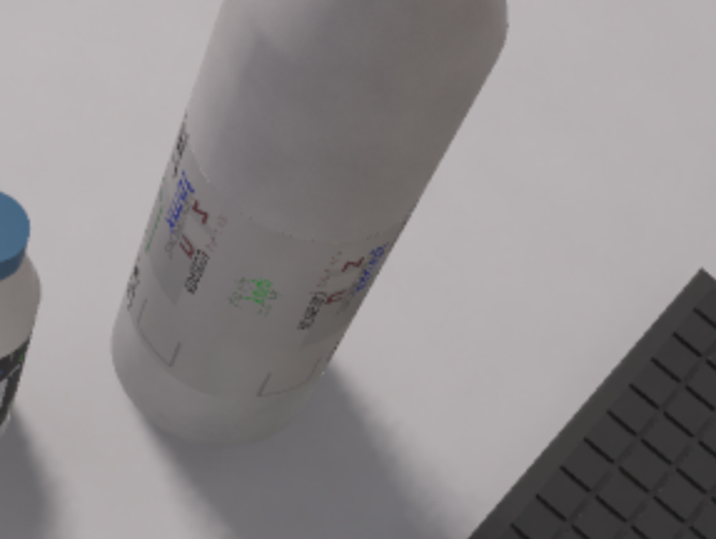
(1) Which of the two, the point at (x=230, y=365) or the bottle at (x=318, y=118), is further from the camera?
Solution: the point at (x=230, y=365)
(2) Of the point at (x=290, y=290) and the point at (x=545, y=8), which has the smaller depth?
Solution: the point at (x=290, y=290)
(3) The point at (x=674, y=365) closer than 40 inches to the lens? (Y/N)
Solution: Y
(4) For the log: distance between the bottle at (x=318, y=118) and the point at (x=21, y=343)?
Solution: 6.1 inches
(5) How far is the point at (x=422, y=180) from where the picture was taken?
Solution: 23.5 inches
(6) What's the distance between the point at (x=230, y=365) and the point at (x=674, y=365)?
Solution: 8.8 inches
